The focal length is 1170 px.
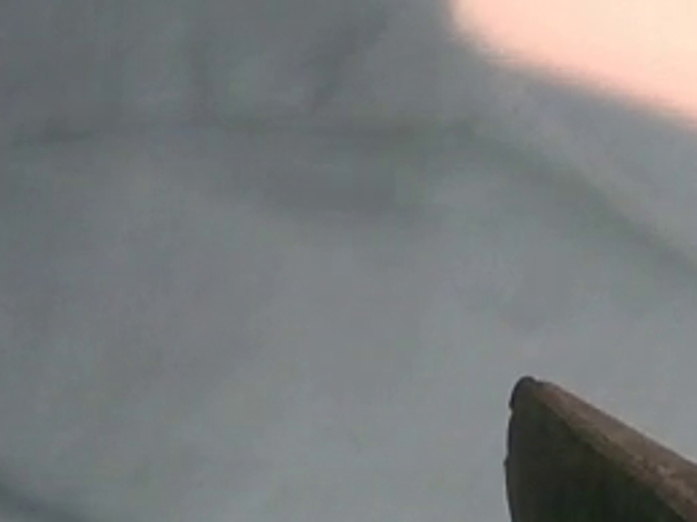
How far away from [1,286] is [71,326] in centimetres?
1.6

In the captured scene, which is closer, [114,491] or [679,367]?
[114,491]

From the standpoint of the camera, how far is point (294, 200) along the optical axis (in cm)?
23.7

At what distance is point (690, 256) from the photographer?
0.285m

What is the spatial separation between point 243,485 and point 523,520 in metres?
0.109

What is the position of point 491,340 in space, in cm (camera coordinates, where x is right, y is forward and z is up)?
(3.0, 26.5, -1.8)

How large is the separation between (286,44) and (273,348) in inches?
2.43

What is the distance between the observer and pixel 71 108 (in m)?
0.213

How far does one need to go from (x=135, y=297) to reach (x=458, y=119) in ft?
0.257

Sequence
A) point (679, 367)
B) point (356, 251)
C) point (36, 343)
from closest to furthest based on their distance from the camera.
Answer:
point (36, 343), point (356, 251), point (679, 367)

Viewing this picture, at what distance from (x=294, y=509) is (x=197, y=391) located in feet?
0.118

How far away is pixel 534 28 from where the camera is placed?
10.03 inches

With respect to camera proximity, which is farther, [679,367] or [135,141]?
[679,367]

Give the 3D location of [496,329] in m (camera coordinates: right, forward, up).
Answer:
(0.031, 0.264, -0.015)

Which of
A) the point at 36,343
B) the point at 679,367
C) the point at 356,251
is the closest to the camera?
the point at 36,343

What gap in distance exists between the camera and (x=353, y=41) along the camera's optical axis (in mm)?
236

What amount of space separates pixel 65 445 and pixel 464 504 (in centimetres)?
9.5

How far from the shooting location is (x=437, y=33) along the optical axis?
245 millimetres

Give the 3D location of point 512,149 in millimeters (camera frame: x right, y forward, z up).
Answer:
(34, 258, 24)

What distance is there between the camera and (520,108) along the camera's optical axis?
0.257 metres

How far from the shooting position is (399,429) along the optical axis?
25.8cm

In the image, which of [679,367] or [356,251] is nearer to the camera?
[356,251]

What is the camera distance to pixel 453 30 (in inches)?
9.70
